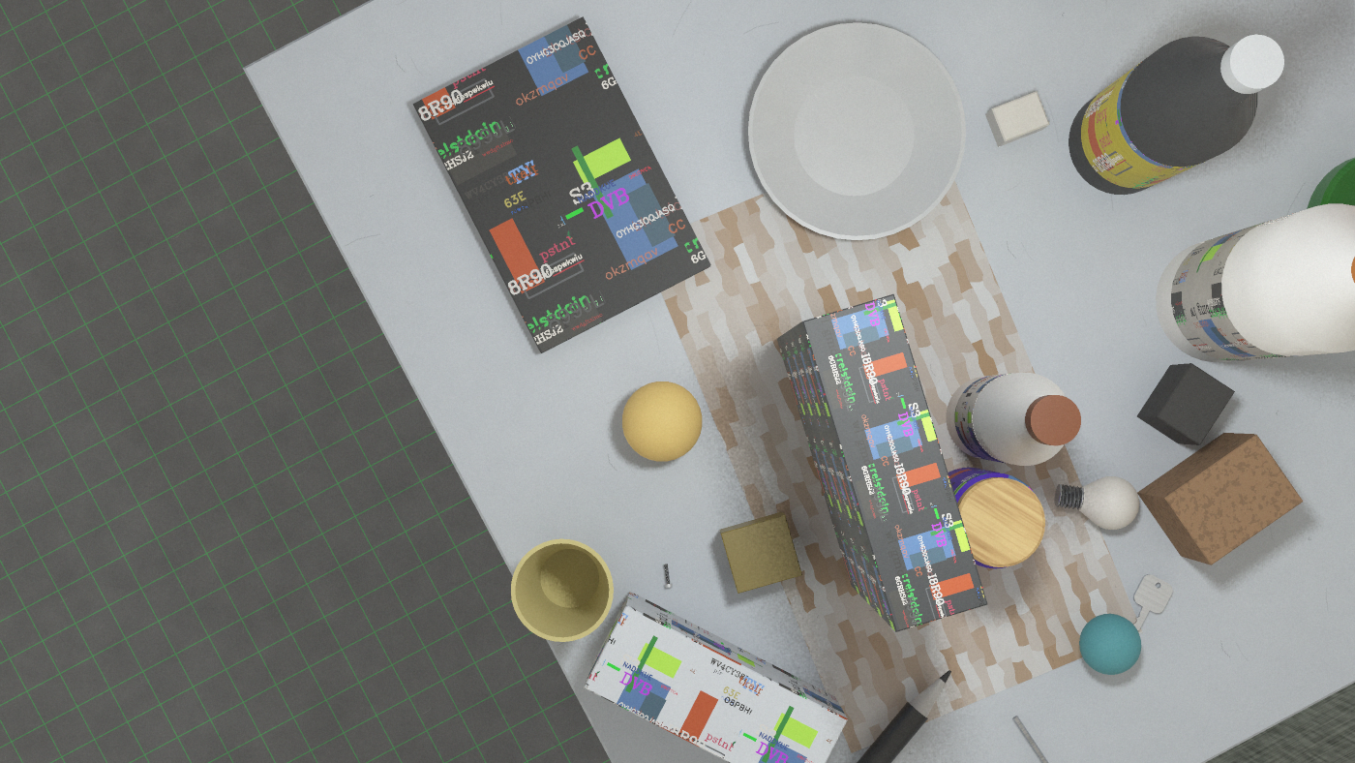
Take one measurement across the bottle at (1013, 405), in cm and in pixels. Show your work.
Actual size: about 5.8 cm
Edges: (1013, 373), (1013, 464)
Size in the image = 464 - 373 = 91 px
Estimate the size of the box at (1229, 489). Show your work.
Actual size: about 9.0 cm
Edges: (1166, 534), (1274, 459)
Size in the image = sqrt((1274 - 1166)^2 + (534 - 459)^2) = 131 px
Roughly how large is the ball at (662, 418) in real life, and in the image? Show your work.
Actual size: about 5.5 cm
Edges: (662, 381), (662, 461)
Size in the image = 461 - 381 = 80 px
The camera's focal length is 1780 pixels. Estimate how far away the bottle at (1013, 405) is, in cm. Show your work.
Distance = focal length * actual size / size in the image = 1780 * 5.8 / 91 = 113.5 cm
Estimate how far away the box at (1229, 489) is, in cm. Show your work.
Distance = focal length * actual size / size in the image = 1780 * 9.0 / 131 = 122.3 cm
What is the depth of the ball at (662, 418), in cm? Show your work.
Distance = focal length * actual size / size in the image = 1780 * 5.5 / 80 = 122.4 cm
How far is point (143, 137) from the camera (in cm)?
218.7
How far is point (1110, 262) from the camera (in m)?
1.28
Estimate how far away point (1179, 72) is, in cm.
106.2
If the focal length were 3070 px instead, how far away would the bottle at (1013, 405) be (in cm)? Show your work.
Distance = focal length * actual size / size in the image = 3070 * 5.8 / 91 = 195.7 cm
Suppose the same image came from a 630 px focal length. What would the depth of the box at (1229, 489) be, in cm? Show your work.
Distance = focal length * actual size / size in the image = 630 * 9.0 / 131 = 43.3 cm
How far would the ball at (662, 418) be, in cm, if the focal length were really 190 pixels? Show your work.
Distance = focal length * actual size / size in the image = 190 * 5.5 / 80 = 13.1 cm
